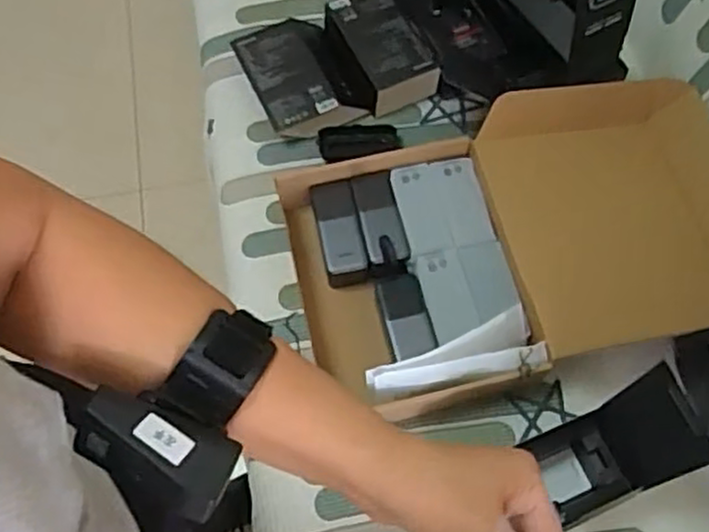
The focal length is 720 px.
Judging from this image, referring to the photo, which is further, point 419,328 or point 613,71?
point 613,71

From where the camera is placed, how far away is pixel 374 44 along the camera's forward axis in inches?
40.63

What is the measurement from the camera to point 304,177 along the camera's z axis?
0.946m

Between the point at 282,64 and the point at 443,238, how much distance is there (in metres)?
0.373

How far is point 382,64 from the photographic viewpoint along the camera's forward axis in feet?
3.362

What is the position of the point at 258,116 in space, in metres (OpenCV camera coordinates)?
(-0.141, -0.220, 1.067)

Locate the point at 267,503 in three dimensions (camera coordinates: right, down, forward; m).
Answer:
(-0.100, 0.272, 0.840)

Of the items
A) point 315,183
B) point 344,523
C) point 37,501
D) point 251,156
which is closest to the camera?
point 37,501

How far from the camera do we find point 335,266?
91.4cm

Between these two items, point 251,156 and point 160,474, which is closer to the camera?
point 160,474

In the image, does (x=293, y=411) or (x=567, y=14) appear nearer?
(x=293, y=411)

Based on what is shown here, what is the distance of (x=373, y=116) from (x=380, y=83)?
0.160 feet

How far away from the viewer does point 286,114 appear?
102.7 centimetres

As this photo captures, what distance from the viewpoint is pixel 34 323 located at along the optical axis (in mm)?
329

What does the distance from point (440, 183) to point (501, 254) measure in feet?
0.424

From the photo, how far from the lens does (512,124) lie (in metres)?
0.947

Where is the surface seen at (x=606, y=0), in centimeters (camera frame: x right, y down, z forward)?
(31.1, -32.8, 87.1)

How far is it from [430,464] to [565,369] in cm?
58.8

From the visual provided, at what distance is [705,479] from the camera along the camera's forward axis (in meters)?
0.829

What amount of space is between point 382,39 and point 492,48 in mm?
163

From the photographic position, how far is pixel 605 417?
74.0 cm

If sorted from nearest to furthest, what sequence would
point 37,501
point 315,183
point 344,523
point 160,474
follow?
point 37,501 < point 160,474 < point 344,523 < point 315,183

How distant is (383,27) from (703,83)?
452mm
